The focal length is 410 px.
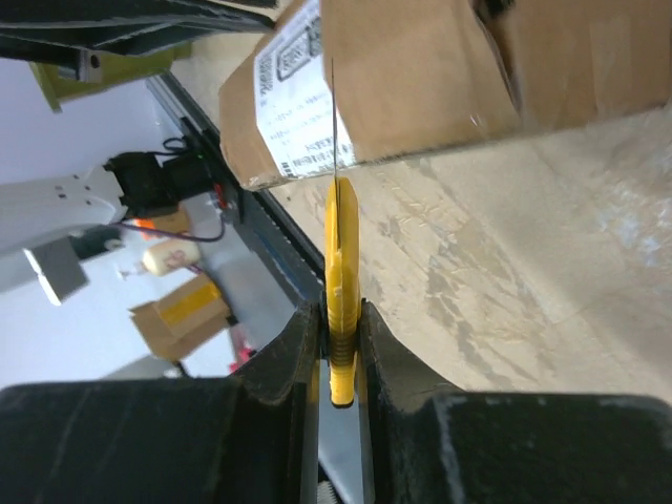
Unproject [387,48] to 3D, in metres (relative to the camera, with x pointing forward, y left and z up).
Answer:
(0.124, -0.013, 0.063)

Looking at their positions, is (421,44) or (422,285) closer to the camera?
(421,44)

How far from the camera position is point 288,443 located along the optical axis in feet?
0.185

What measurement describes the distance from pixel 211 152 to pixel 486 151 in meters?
0.473

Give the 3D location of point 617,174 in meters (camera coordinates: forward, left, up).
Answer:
(0.158, -0.106, 0.032)

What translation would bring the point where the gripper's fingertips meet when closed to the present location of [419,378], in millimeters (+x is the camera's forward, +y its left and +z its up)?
(-71, -16, -5)

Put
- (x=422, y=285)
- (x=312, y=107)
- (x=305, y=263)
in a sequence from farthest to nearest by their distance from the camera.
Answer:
(x=305, y=263)
(x=422, y=285)
(x=312, y=107)

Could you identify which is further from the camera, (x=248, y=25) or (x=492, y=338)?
(x=492, y=338)

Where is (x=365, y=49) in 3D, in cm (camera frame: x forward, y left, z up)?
(13.2, -0.7, 6.7)

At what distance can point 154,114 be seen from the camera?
0.811m

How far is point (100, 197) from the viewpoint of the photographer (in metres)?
0.495

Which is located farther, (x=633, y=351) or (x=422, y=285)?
(x=422, y=285)

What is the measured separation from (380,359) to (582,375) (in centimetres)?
17.4

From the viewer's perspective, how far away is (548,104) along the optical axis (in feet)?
0.321

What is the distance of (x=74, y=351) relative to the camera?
8.128ft

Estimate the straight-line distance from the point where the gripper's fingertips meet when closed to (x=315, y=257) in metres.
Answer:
0.312

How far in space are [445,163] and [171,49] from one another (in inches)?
15.91

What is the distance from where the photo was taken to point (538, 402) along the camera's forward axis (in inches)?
1.30

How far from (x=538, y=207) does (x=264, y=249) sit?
425 mm

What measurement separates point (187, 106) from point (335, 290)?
594 millimetres

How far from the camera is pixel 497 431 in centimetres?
3.2

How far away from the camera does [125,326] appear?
102.79 inches

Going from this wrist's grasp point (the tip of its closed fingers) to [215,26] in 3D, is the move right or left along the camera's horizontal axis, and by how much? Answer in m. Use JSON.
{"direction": "left", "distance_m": 0.052}

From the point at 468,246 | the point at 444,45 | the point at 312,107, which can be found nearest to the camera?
the point at 444,45

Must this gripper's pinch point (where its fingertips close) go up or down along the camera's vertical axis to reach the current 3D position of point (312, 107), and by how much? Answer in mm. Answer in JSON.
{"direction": "up", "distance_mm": 78}

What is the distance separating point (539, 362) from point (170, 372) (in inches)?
103.76

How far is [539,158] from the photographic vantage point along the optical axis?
0.599ft
